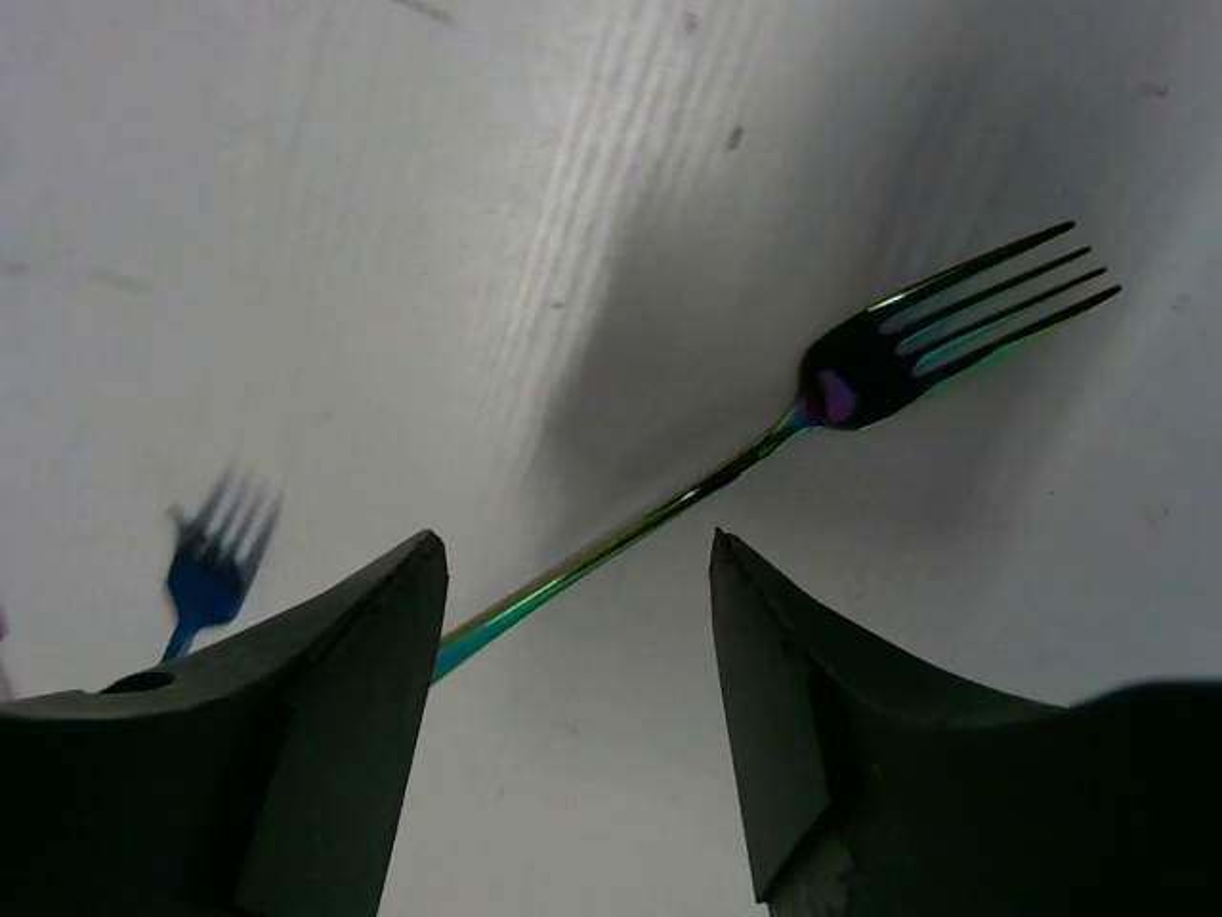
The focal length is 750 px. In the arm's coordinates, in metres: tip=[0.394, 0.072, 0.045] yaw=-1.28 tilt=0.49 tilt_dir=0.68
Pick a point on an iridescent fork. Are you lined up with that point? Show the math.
Iridescent fork: at (888, 354)
Going straight down, the gripper lands at: (616, 474)
Offset right in the picture ≈ 0.058 m
Offset up in the picture ≈ 0.035 m
Picture right, in the arm's axes = (cos(yaw), sin(yaw)) = (cos(-1.28), sin(-1.28)) = (0.287, -0.958)
Picture up, in the arm's axes = (-sin(yaw), cos(yaw)) = (0.958, 0.287)
Move = offset right * picture right + offset up * picture up = 0.058 * (0.287, -0.958) + 0.035 * (0.958, 0.287) = (0.050, -0.046) m
Goal = tip + move = (0.394, 0.072) + (0.050, -0.046) = (0.444, 0.026) m
Distance to move = sqrt(0.050^2 + (-0.046)^2) = 0.068 m
Lined up (within 0.02 m)? 0.068 >= 0.02, so no
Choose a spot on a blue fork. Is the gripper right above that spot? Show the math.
Blue fork: at (210, 577)
Going straight down, the gripper lands at: (616, 474)
Offset right in the picture ≈ -0.122 m
Offset up in the picture ≈ -0.046 m
Picture right, in the arm's axes = (cos(yaw), sin(yaw)) = (cos(-1.28), sin(-1.28)) = (0.287, -0.958)
Picture up, in the arm's axes = (-sin(yaw), cos(yaw)) = (0.958, 0.287)
Move = offset right * picture right + offset up * picture up = -0.122 * (0.287, -0.958) + (-0.046) * (0.958, 0.287) = (-0.079, 0.104) m
Goal = tip + move = (0.394, 0.072) + (-0.079, 0.104) = (0.315, 0.176) m
Distance to move = sqrt((-0.079)^2 + 0.104^2) = 0.131 m
Lined up (within 0.02 m)? 0.131 >= 0.02, so no
